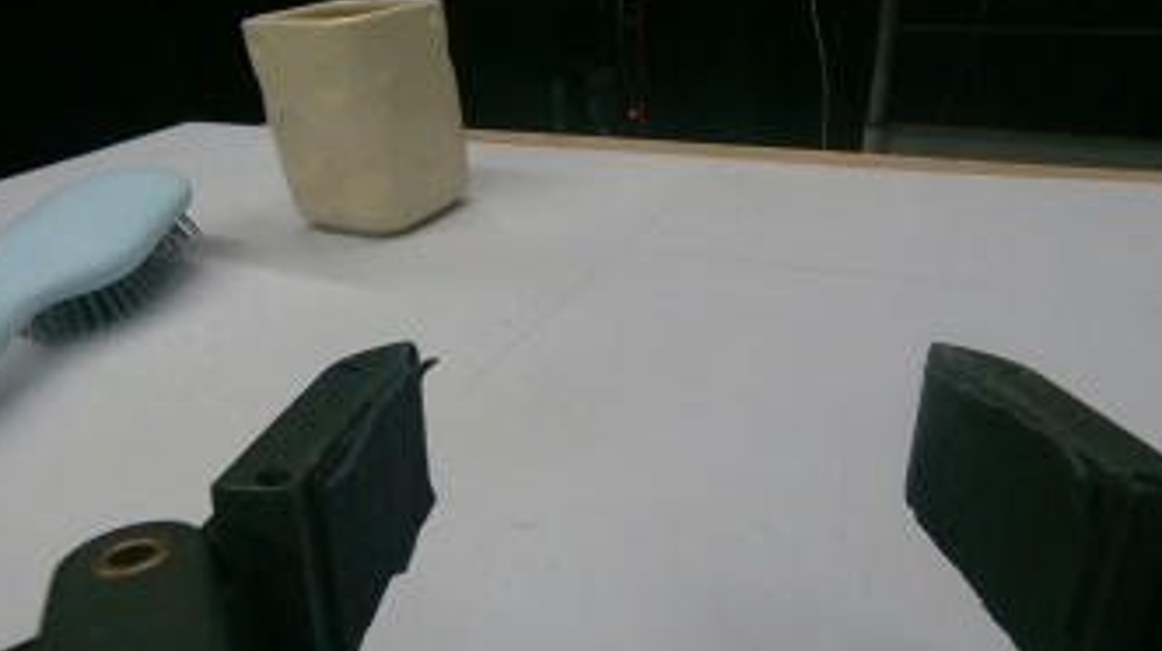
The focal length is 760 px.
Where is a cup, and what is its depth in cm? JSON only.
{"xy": [348, 57], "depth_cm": 35.2}
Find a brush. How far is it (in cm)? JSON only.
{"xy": [85, 260], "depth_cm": 31.2}
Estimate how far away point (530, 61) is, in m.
1.82
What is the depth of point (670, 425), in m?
0.24
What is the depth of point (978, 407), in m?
0.09
